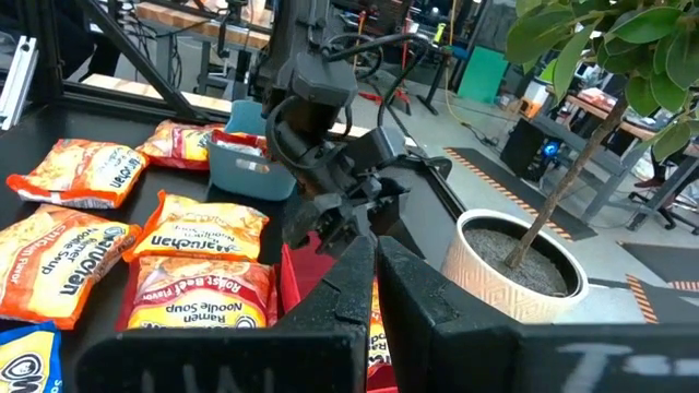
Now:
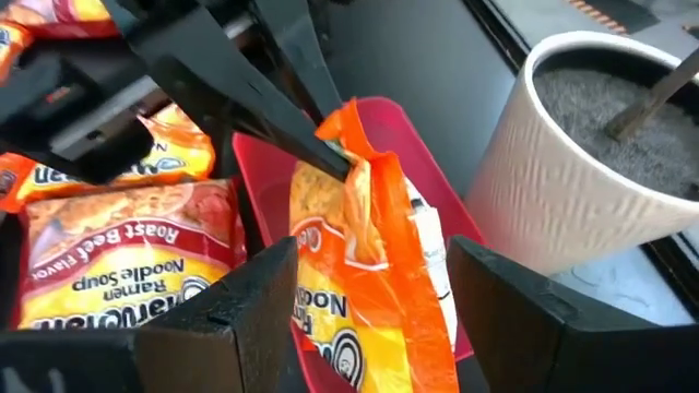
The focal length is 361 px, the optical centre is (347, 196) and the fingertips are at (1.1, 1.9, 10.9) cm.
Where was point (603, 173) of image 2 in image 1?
[494, 273]
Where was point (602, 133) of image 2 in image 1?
[503, 263]
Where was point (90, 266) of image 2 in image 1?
[180, 298]
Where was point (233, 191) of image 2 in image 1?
[273, 274]
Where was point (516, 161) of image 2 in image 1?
[453, 272]
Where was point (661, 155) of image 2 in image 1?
[535, 279]
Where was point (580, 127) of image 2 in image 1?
[490, 258]
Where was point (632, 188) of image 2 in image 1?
[508, 282]
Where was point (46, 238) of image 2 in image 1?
[155, 276]
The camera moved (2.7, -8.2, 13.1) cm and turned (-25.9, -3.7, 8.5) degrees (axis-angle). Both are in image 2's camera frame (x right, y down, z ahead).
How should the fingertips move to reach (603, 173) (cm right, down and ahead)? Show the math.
Same point in image 1: (494, 273)
Lens distortion: small
With the camera's turn undone = (494, 273) rotated by (25.9, 3.7, -8.5) degrees = (523, 81)
Shift in y = 81 − 173 = -92 px
Pixels from centre = 81 − 196 = -115 px
Depth = (focal length × move down − pixels from centre × move ahead) / shift = (361 × (-8.2) − (-115) × 13.1) / (-92) = (-2960.2 − (-1506.5)) / (-92) = -1453.7 / (-92) = 15.8 cm
Right of the camera ≈ 11.4 cm
Down from the camera ≈ -1.0 cm
Offset = (right, down, depth) − fingertips = (11.4, -1.0, 15.8) − (1.1, 1.9, 10.9) = (10.3, -2.9, 4.9) cm
Between the fingers? no
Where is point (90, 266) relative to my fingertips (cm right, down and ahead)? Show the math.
Same point in image 1: (180, 298)
Lens distortion: small
With the camera's turn undone = (180, 298) rotated by (25.9, 3.7, -8.5) degrees = (217, 152)
Shift in x = 217 − 90 = 127 px
Pixels from centre = 217 − 347 = -130 px
Depth = (focal length × move right − pixels from centre × move ahead) / shift = (361 × 2.7 − (-130) × 13.1) / 127 = (974.7 − (-1703)) / 127 = 2677.7 / 127 = 21.1 cm
Right of the camera ≈ -15.3 cm
Down from the camera ≈ 4.2 cm
Offset = (right, down, depth) − fingertips = (-15.3, 4.2, 21.1) − (1.1, 1.9, 10.9) = (-16.4, 2.3, 10.2) cm
Between the fingers? no
